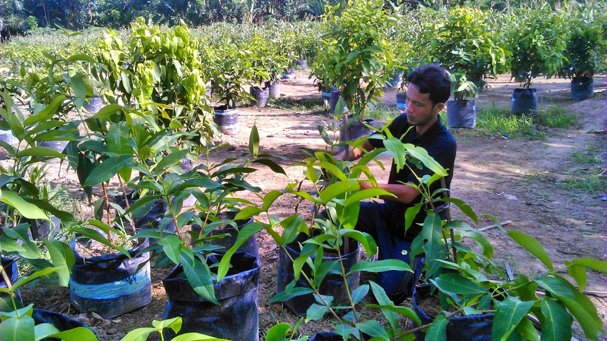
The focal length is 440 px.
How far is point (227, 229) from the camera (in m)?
2.596
